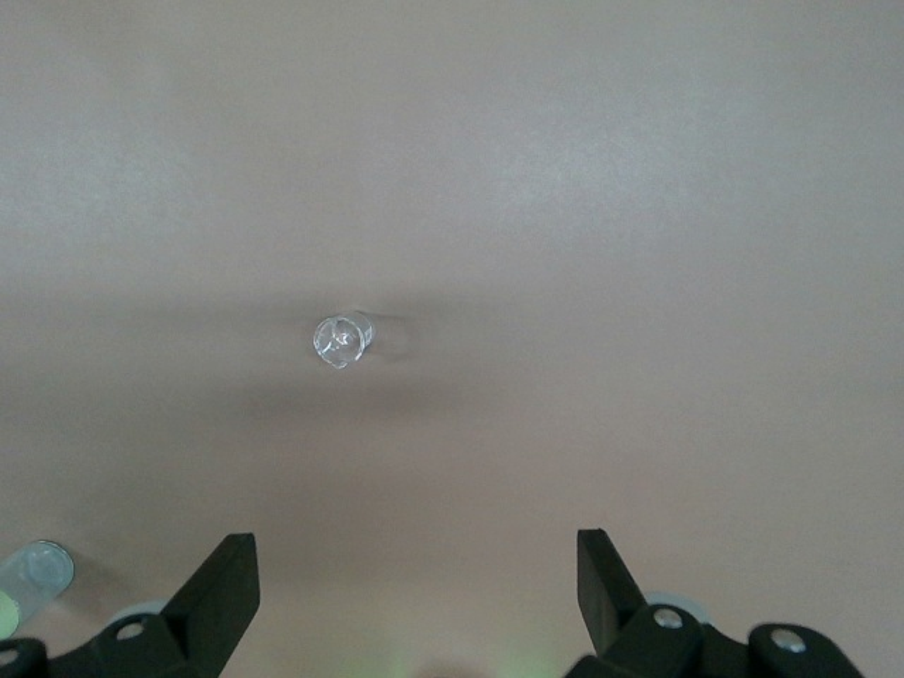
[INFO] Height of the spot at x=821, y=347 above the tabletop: 0 inches
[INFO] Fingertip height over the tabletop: 17 inches
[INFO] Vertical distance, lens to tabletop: 23 inches
